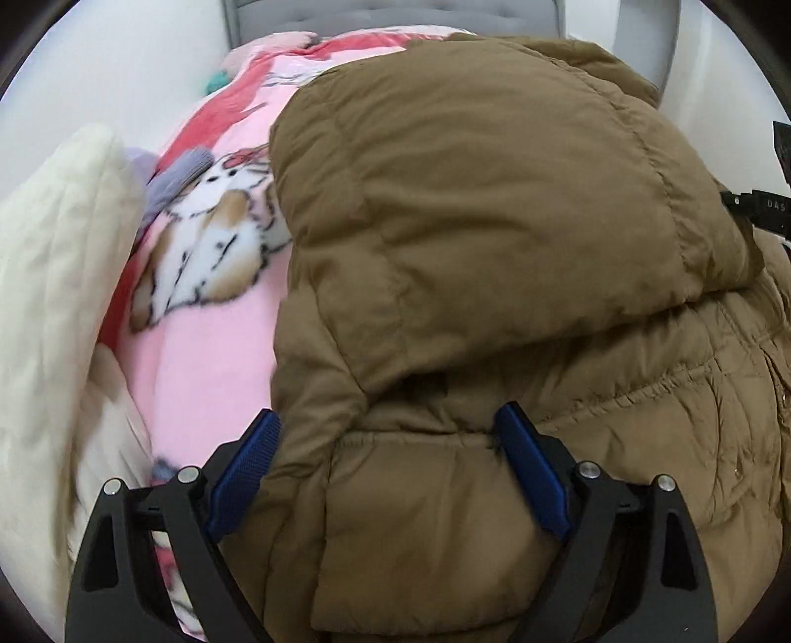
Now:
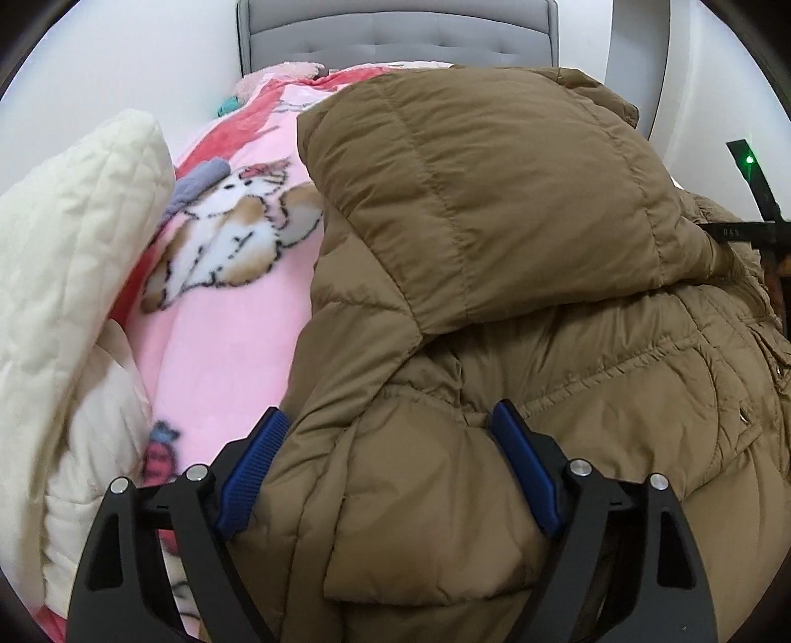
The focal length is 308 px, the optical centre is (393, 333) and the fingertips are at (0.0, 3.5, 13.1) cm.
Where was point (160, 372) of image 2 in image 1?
[154, 403]
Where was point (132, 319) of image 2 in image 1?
[122, 341]
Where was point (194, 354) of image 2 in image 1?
[184, 386]
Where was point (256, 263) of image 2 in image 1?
[241, 274]
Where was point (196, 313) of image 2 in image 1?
[183, 337]
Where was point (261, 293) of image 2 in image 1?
[246, 310]
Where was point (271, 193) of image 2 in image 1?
[256, 185]
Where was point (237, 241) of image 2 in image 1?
[220, 247]
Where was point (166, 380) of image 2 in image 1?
[161, 413]
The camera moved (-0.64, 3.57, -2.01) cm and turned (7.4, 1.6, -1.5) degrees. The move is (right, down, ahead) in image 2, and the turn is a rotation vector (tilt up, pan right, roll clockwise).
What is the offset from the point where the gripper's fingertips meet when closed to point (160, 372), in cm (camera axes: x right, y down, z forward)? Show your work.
In image 1: (154, 403)
Lens distortion: too large to triangulate
Estimated depth: about 16.4 cm
Right of the camera: about -15.9 cm
Down from the camera: about 2.6 cm
Offset = (right, down, depth) - fingertips = (-15.9, 2.6, 16.4) - (0.0, 3.5, 13.1) = (-15.9, -0.9, 3.3) cm
Between the fingers? no
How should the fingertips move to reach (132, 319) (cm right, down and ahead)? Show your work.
In image 1: (122, 341)
Lens distortion: too large to triangulate
Estimated depth: about 19.3 cm
Right of the camera: about -22.6 cm
Down from the camera: about -1.2 cm
Offset = (right, down, depth) - fingertips = (-22.6, -1.2, 19.3) - (0.0, 3.5, 13.1) = (-22.6, -4.7, 6.2) cm
Between the fingers? no
